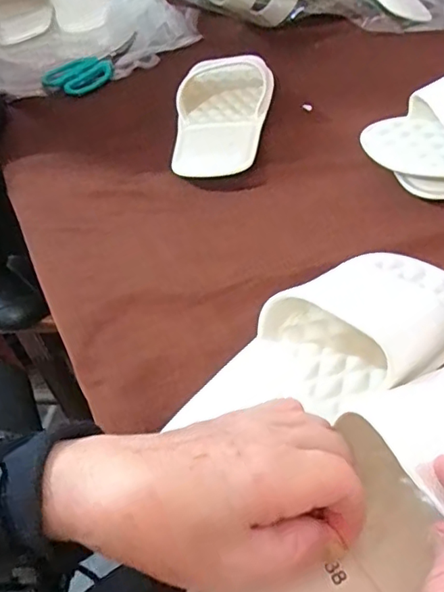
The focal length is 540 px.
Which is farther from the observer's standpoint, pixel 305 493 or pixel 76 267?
pixel 76 267

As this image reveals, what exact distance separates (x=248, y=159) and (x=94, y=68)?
33.0 centimetres

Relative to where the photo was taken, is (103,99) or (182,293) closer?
(182,293)

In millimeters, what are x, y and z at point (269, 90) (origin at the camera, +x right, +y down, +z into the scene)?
(52, -224, 577)

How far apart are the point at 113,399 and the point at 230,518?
147mm

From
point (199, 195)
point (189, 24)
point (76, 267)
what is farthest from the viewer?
point (189, 24)

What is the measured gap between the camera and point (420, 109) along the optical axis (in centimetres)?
47.0

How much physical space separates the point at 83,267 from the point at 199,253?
9.3 cm

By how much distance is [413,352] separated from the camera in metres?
0.29

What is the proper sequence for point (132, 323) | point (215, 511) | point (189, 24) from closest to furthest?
point (215, 511) → point (132, 323) → point (189, 24)

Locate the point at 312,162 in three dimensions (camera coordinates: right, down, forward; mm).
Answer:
(86, -126, 503)

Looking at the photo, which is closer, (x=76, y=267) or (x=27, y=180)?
(x=76, y=267)

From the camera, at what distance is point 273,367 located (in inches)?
12.90

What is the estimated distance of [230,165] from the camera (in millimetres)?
490

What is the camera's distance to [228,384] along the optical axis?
329mm

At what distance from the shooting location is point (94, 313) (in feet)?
1.30

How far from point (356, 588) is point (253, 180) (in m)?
0.34

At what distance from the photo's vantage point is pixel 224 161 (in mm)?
495

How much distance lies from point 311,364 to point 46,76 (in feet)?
1.88

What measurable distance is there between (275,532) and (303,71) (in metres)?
0.56

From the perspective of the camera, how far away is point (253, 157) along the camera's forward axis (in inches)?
19.34

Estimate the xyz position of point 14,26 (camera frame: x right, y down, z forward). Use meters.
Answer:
(-0.306, -0.398, 0.787)

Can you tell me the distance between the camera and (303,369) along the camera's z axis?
323mm
